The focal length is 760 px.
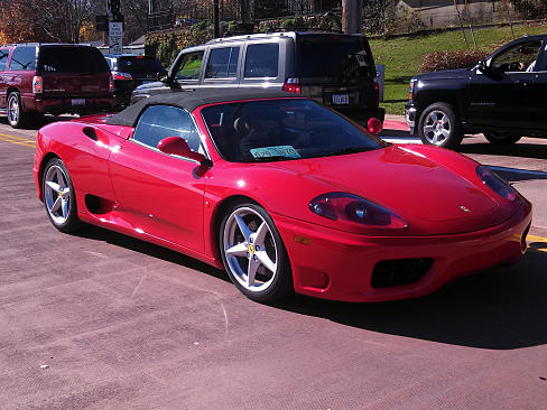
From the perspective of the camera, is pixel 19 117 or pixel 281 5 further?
pixel 281 5

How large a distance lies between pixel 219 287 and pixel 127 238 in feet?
5.80

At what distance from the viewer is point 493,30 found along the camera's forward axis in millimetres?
27742

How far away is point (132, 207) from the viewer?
18.8ft

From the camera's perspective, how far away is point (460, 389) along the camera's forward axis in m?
3.46

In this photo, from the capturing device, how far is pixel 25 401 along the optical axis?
3468 millimetres

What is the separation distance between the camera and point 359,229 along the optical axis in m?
4.18

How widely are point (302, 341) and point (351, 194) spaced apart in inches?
36.0

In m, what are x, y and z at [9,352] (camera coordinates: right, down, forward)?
(-1.41, 0.79, 4.06)

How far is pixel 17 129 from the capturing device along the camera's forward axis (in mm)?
17598

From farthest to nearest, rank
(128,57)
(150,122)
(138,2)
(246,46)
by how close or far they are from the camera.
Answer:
1. (138,2)
2. (128,57)
3. (246,46)
4. (150,122)

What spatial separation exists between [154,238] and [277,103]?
4.45ft

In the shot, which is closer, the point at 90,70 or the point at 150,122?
the point at 150,122

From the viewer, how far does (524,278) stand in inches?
201

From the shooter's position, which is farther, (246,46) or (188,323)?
(246,46)

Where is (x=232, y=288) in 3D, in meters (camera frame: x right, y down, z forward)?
(-0.27, 0.56, 5.07)

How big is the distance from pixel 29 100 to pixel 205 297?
13452 mm

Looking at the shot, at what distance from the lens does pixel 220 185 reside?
4.89 m

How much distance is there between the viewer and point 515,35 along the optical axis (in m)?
25.8

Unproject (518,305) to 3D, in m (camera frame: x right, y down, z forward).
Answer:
(1.49, 0.61, 4.56)

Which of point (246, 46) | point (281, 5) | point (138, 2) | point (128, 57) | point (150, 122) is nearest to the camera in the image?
point (150, 122)

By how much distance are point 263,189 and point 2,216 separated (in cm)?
401

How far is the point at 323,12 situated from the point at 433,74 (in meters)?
25.5
